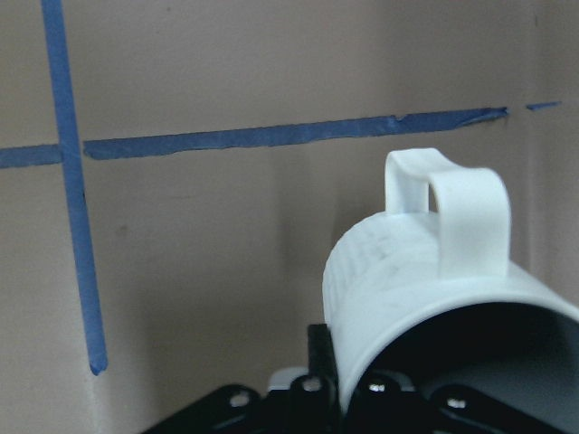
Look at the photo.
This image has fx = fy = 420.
The z-distance from the camera to point (451, 369) is 7 in.
Judging by eye, point (304, 15) is 9 in from the camera.
Taking depth into account, point (317, 54) and point (213, 76) are 2 in apart.
The real-world distance between point (304, 15) and point (84, 368) is approximately 9 in.
The distance between the lens and point (213, 76) is 9 in.
